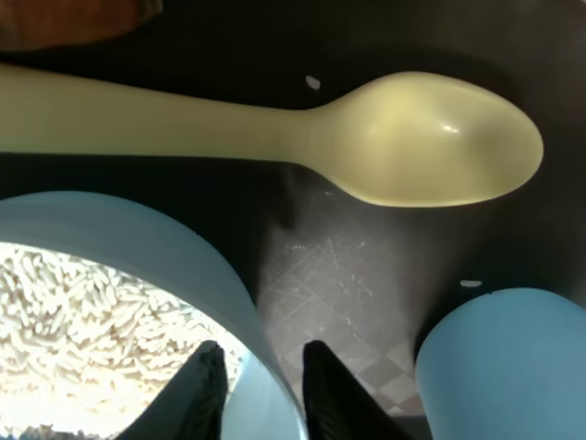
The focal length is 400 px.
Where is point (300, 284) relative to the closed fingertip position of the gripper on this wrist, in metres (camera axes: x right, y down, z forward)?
(0.012, -0.014, 0.027)

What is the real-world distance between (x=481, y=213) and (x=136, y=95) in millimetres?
97

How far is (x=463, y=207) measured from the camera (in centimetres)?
11.6

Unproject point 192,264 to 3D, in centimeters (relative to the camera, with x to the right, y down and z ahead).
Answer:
(-2.4, 1.1, 9.3)

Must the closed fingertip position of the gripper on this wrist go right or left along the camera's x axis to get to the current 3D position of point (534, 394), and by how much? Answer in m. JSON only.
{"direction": "right", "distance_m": 0.064}

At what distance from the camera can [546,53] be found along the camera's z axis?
0.100 metres

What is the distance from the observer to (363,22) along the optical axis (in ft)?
0.300

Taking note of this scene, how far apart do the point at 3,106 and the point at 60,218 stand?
2.7 centimetres

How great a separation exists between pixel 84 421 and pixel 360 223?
10.4 centimetres

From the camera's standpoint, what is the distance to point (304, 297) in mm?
124

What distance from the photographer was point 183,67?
9.0 centimetres

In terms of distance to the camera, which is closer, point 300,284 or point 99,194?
point 99,194

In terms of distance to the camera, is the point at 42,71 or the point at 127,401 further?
the point at 127,401

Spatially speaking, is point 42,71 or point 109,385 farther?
point 109,385

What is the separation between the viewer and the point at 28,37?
7.7 cm

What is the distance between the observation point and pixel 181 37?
0.088 meters

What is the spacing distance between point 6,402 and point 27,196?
6.4 centimetres

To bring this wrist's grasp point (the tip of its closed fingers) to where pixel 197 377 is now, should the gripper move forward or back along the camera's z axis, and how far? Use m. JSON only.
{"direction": "back", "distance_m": 0.023}

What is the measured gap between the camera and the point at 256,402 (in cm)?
11.1

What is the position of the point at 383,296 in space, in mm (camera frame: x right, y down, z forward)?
(28, 24, 127)

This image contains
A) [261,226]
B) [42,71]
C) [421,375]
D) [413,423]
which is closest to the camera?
[42,71]

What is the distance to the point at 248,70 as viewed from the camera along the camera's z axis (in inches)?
3.65

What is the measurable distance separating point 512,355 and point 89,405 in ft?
0.393

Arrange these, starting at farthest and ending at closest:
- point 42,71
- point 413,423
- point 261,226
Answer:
1. point 413,423
2. point 261,226
3. point 42,71

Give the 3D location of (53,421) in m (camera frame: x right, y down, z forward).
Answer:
(-0.074, 0.062, 0.115)

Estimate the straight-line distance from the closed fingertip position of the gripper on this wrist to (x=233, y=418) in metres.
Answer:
0.036
